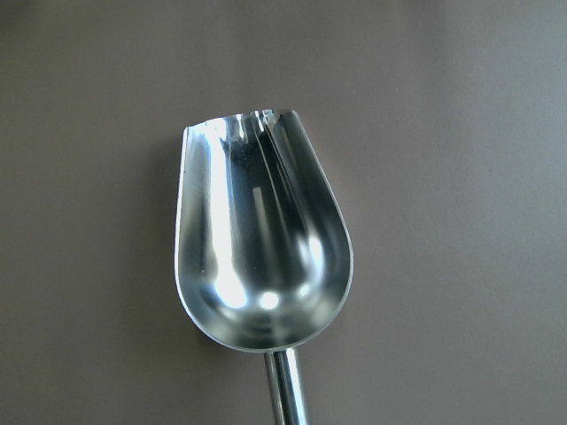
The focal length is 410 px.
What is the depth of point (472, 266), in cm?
26.3
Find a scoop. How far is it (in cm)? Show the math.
Pixel: (262, 298)
Edge pixels: (175, 267), (352, 267)
Apparent size = 352 - 175 = 177 px
True size ≈ 9.9 cm
Distance from the camera = focal length × true size / apparent size = 410 × 9.9 / 177 = 22.9 cm
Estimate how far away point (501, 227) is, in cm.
26.4
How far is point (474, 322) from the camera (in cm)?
26.1
